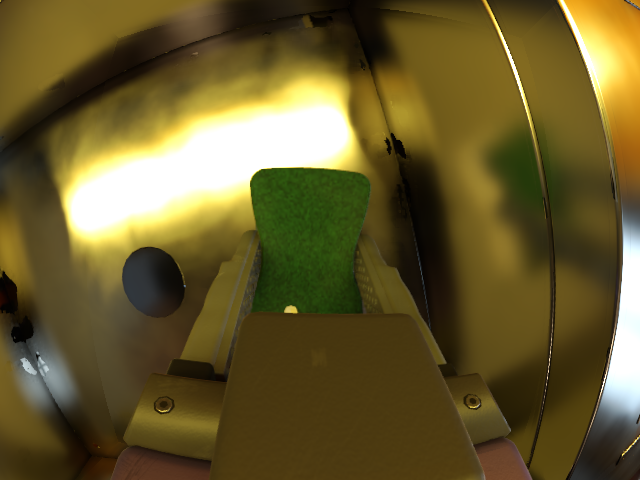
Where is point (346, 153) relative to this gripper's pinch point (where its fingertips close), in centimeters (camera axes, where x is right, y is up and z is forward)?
(2.5, 6.3, 3.2)

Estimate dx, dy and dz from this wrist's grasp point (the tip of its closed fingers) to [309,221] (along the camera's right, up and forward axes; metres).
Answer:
(0.002, 0.013, -0.016)

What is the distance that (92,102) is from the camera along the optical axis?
17.6cm

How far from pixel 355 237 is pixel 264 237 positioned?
46 mm

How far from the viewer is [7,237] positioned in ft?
0.585

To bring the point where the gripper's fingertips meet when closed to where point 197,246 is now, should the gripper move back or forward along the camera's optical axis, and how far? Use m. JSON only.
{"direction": "forward", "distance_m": 0.031}

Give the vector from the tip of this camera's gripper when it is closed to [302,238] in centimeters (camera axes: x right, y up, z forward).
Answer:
(-0.2, 0.4, -1.6)

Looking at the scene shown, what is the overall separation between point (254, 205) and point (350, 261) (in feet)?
0.187

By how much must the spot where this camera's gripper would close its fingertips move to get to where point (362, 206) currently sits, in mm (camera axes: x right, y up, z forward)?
(29, 21, -16)

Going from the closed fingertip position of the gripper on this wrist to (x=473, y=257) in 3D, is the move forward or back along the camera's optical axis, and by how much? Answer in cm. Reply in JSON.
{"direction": "back", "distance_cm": 3.0}

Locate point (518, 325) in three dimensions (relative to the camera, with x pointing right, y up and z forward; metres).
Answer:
(0.088, -0.038, 0.108)

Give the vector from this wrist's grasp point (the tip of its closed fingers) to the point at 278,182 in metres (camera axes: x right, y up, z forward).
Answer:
(-0.014, 0.032, -0.021)

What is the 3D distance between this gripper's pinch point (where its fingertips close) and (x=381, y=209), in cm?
6.9

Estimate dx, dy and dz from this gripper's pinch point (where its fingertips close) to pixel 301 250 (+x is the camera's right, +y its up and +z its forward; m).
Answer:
(-0.003, -0.002, -0.015)

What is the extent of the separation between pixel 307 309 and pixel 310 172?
72 mm

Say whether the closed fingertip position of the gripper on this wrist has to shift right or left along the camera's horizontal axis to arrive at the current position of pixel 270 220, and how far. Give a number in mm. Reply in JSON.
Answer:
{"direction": "left", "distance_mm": 18}

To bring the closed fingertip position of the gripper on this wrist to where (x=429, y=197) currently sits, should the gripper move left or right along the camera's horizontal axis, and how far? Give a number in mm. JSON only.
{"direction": "right", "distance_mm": 74}

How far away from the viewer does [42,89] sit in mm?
134

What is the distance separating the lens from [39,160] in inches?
6.90

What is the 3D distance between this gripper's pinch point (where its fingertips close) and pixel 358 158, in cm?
7.7
